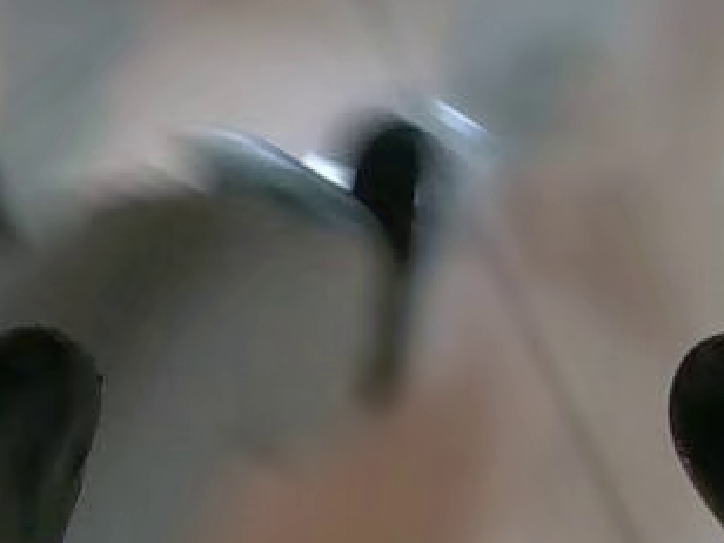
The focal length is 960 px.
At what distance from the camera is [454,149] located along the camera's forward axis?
578 mm

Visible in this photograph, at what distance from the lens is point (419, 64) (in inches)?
22.68

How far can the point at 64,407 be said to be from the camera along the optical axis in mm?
91

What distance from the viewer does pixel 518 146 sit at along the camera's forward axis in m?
0.576

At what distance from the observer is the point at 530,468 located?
23.44 inches

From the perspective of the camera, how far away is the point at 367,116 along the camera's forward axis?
0.580 meters

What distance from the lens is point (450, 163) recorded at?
0.579m

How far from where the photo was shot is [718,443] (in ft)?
0.314
